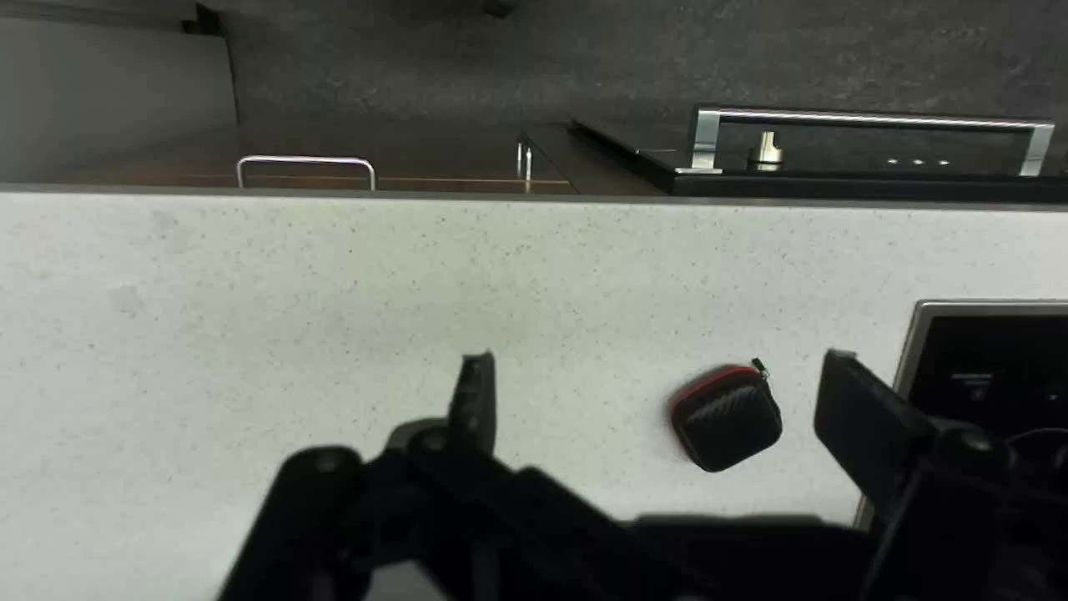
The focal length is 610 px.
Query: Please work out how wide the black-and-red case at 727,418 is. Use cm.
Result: About 7.6 centimetres across.
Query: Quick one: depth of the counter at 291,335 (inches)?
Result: Looks like 16.4 inches.
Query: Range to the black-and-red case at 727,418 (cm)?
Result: The black-and-red case at 727,418 sits about 44.8 centimetres away.
